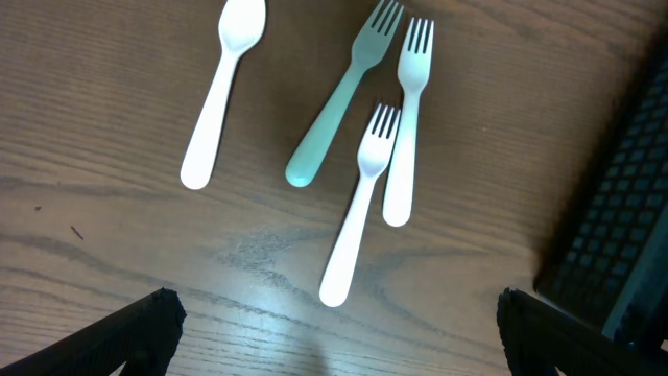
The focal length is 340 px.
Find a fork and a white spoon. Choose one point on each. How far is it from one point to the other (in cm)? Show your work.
Fork: pixel (374, 153), depth ~ 26.6 cm
White spoon: pixel (198, 166), depth ~ 25.9 cm
Gap in the image plane ~ 13.5 cm
Depth gap = 26.6 - 25.9 = 0.7 cm
Total distance = sqrt(gap in the image plane**2 + depth gap**2) = sqrt(13.5**2 + 0.7**2) = 13.5 cm
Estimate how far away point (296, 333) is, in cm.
26.7
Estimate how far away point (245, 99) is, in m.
0.26
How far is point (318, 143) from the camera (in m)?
0.26
